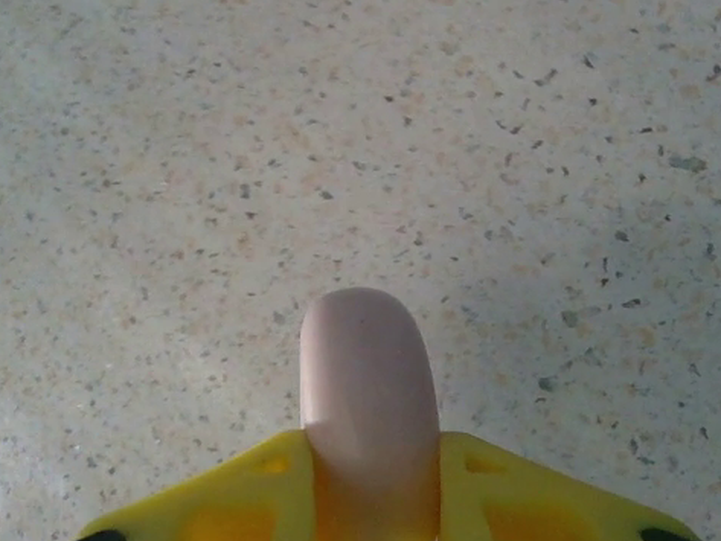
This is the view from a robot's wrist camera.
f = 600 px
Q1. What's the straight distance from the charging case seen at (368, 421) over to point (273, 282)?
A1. roughly 10.0 cm

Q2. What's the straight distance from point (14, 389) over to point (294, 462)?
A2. roughly 19.3 cm

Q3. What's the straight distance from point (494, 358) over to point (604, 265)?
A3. roughly 3.5 cm

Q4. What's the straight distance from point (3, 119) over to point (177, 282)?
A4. roughly 10.6 cm

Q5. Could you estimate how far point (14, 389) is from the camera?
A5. Roughly 22.9 cm.

